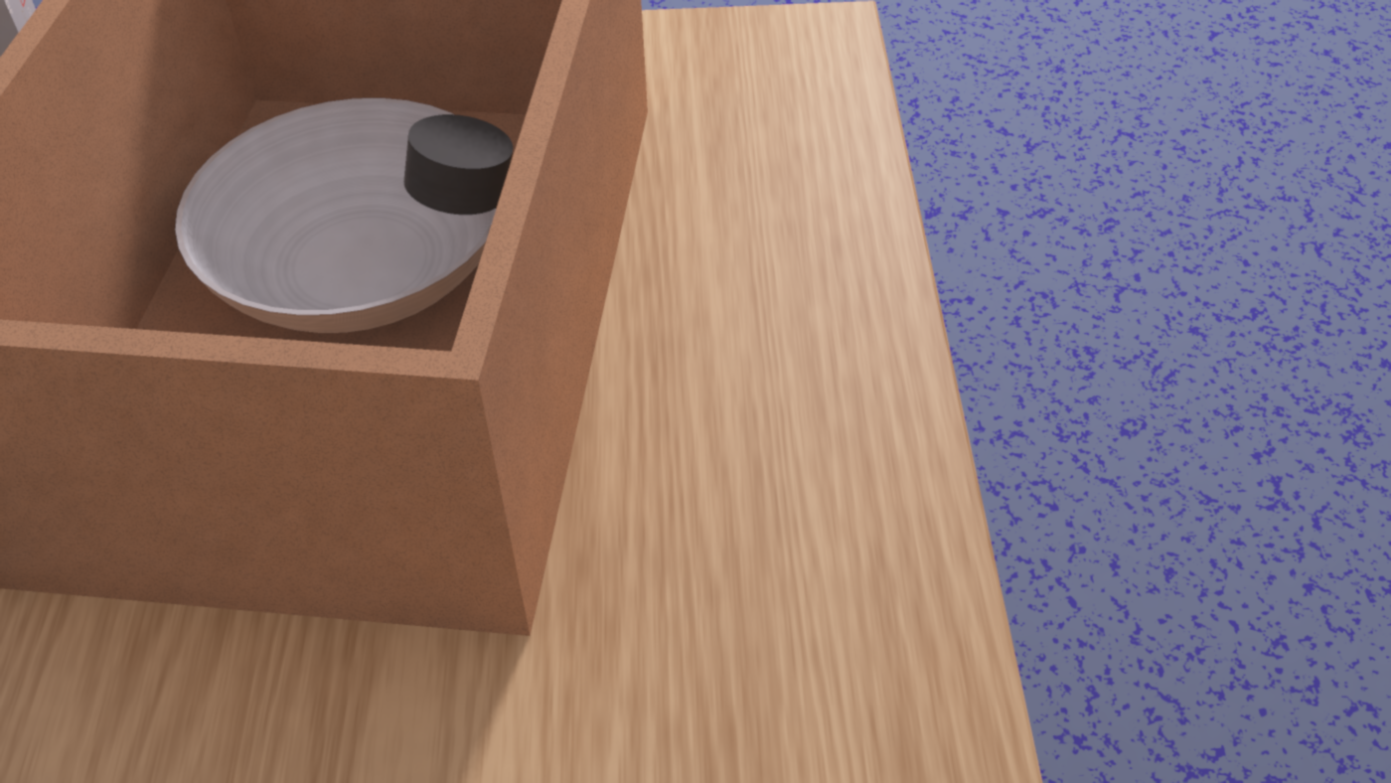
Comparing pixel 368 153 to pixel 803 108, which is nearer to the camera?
pixel 368 153

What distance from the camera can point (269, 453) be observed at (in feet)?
1.824

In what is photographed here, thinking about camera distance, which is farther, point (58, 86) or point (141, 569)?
point (58, 86)

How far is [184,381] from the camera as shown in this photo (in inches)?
20.80

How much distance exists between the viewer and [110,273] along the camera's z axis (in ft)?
2.408

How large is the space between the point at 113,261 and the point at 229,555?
20.9 cm

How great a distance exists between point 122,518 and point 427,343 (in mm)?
198

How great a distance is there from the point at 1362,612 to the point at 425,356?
1228mm

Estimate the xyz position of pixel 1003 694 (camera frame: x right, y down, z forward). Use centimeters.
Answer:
(13.2, 13.0, 61.1)

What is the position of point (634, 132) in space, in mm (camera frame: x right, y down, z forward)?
(-36, -152, 836)

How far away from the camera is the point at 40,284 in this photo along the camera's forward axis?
670 millimetres

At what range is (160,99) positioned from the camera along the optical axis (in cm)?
77.3

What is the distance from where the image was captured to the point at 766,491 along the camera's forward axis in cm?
68.6

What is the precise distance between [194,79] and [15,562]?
0.307 meters

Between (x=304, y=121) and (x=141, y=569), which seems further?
(x=304, y=121)

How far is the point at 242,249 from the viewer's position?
78.3 centimetres

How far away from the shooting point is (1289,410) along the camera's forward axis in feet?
5.319
